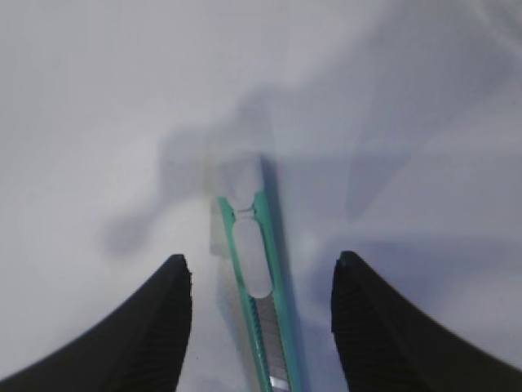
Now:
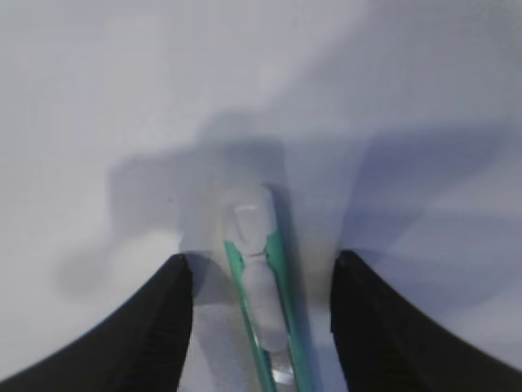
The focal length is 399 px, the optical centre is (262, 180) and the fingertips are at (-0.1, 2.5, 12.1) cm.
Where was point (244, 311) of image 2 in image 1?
[235, 263]
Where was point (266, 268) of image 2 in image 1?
[254, 222]
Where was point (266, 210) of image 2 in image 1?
[254, 169]
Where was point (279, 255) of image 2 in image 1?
[265, 212]
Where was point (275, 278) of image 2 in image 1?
[261, 231]
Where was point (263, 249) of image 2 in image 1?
[252, 205]
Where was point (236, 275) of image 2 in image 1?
[228, 229]
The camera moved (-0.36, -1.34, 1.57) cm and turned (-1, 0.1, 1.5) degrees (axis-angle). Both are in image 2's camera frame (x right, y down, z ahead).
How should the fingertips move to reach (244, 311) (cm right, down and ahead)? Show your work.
In image 1: (235, 263)
Lens distortion: small
Without the rotation = (235, 263) rotated by (1, -0.1, -1.5) degrees = (236, 256)
Shift in y = 256 - 311 = -55 px
Pixels from centre = 256 - 180 = 76 px
Depth = (focal length × move down - pixels from centre × move ahead) / shift = (399 × (-1.34) - 76 × 1.57) / (-55) = (-534.66 - 119.32) / (-55) = -653.98 / (-55) = 11.9 cm
Right of the camera = (x - centre x) × depth / focal length = (244 - 262) × 11.9 / 399 = -0.5 cm
Down from the camera = (y - centre y) × depth / focal length = (311 - 180) × 11.9 / 399 = 3.9 cm
Offset = (right, down, depth) - fingertips = (-0.5, 3.9, 11.9) - (-0.1, 2.5, 12.1) = (-0.4, 1.4, -0.2) cm
Between the fingers? maybe
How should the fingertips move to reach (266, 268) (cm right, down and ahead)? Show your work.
In image 1: (254, 222)
Lens distortion: small
Without the rotation = (254, 222) rotated by (1, -0.1, -1.5) degrees = (254, 215)
Shift in y = 215 - 268 = -53 px
Pixels from centre = 215 - 180 = 35 px
Depth = (focal length × move down - pixels from centre × move ahead) / shift = (399 × (-1.34) - 35 × 1.57) / (-53) = (-534.66 - 54.95) / (-53) = -589.61 / (-53) = 11.1 cm
Right of the camera = (x - centre x) × depth / focal length = (266 - 262) × 11.1 / 399 = 0.1 cm
Down from the camera = (y - centre y) × depth / focal length = (268 - 180) × 11.1 / 399 = 2.4 cm
Offset = (right, down, depth) - fingertips = (0.1, 2.4, 11.1) - (-0.1, 2.5, 12.1) = (0.2, -0.1, -1.0) cm
Between the fingers? yes
